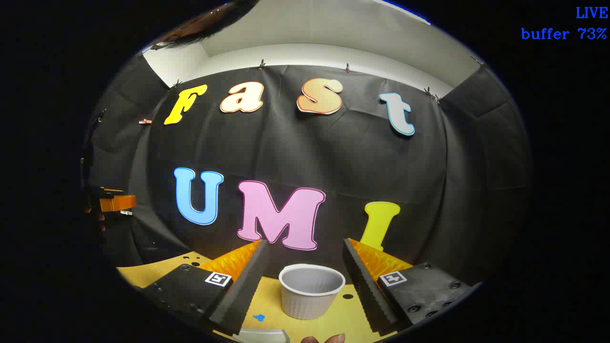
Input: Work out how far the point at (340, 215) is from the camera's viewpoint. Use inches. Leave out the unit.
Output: 25.4
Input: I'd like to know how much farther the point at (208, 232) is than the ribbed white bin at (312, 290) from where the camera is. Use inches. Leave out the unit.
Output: 5.8
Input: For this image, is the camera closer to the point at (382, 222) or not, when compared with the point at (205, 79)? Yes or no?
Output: Yes
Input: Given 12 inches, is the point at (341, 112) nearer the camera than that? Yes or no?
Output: No
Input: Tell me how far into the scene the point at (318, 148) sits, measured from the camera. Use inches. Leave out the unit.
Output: 26.5
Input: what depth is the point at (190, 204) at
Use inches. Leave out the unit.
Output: 26.5
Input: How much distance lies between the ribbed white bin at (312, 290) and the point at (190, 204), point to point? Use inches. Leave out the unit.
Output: 32.6
